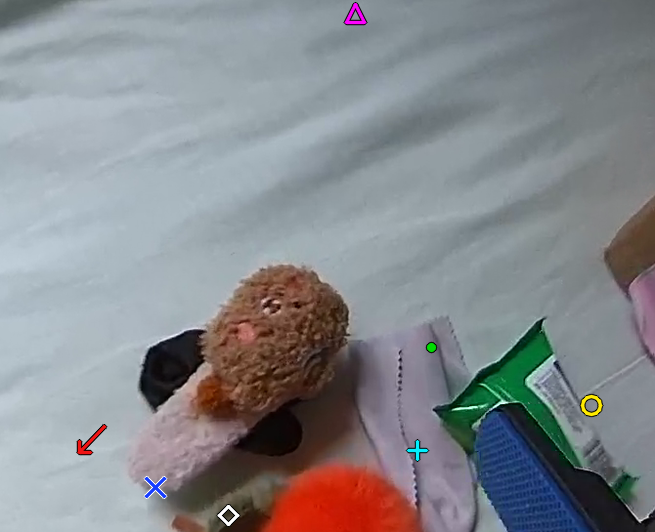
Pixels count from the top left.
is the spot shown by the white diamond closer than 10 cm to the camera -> no
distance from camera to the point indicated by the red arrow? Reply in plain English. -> Close to 26.9 cm.
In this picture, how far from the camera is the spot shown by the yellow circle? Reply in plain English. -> I'd estimate 30.8 cm.
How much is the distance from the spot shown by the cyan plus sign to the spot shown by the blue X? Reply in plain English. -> Roughly 12.7 cm.
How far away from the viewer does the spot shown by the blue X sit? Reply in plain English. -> Estimated at 25.0 cm.
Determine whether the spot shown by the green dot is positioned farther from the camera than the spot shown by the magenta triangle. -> no
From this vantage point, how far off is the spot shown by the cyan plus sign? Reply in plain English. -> Maybe 28.6 cm.
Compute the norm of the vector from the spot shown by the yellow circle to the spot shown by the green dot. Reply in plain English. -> Around 10.4 cm, point to point.
